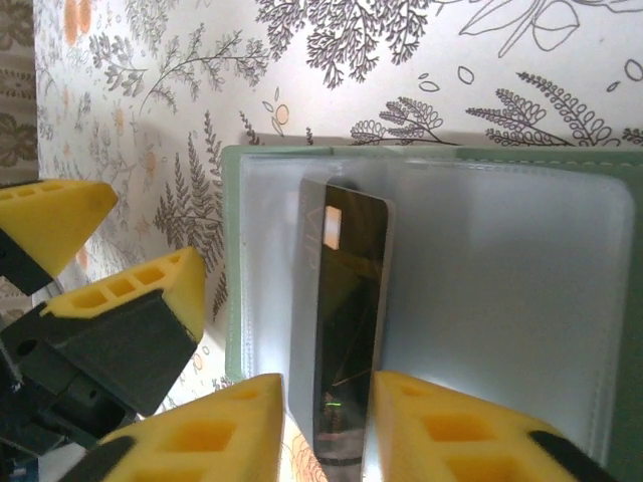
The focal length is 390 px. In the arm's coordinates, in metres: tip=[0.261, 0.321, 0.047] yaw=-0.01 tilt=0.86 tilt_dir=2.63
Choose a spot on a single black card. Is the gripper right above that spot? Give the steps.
Single black card: at (347, 301)
Going straight down, the gripper lands at: (379, 367)
Error right in the image ≈ -0.008 m
Error up in the image ≈ 0.018 m
Image right, in the arm's axes = (cos(yaw), sin(yaw)) = (cos(-0.01), sin(-0.01)) = (1.000, -0.010)
Image up, in the arm's axes = (-sin(yaw), cos(yaw)) = (0.010, 1.000)
Move = error right × image right + error up × image up = -0.008 × (1.000, -0.010) + 0.018 × (0.010, 1.000) = (-0.008, 0.018) m
New position = tip + move = (0.261, 0.321) + (-0.008, 0.018) = (0.253, 0.339) m
Length of the move = √((-0.008)² + 0.018²) = 0.01970 m
Lined up (within 0.02 m)? 0.01970 < 0.02, so yes
